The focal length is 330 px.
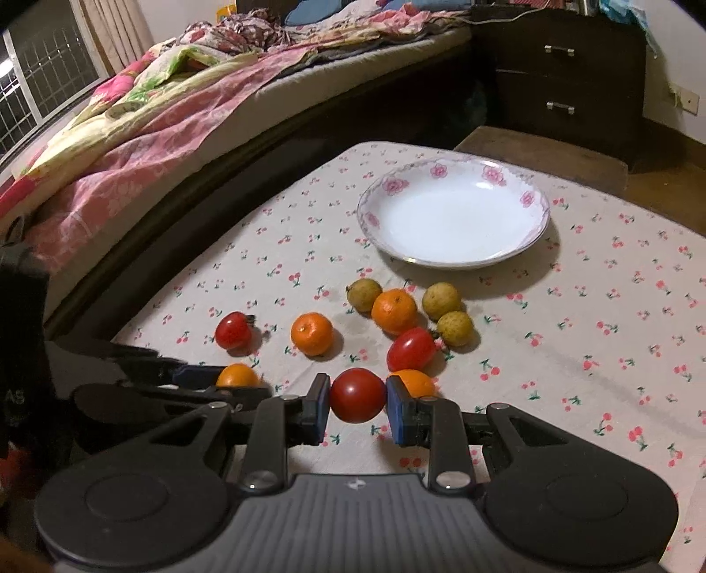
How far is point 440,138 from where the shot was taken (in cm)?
79.8

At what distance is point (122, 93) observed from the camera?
49.2 centimetres

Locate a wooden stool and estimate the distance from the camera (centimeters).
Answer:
[542, 152], 40.8 centimeters

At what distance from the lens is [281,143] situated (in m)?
0.447

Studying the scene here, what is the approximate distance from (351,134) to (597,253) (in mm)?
468

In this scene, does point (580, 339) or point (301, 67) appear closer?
point (580, 339)

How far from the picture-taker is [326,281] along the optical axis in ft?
1.008

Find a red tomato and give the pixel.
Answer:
(357, 396)

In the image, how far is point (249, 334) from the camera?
0.275 m

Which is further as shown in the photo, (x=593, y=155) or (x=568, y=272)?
(x=593, y=155)

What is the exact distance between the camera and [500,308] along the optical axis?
243 mm

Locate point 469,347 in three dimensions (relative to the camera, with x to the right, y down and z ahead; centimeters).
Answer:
(8.2, 3.0, 22.9)

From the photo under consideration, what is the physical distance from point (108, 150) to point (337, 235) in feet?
1.037

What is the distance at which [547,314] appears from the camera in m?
0.227

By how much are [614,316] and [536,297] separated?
7.2cm

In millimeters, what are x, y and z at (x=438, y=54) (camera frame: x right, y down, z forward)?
(215, -660, 654)

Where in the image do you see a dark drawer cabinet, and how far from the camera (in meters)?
(568, 75), 0.642 meters

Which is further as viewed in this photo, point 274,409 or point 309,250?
point 309,250

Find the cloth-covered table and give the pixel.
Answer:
(595,352)

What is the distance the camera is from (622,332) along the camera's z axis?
0.639ft

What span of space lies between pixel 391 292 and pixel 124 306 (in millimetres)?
334
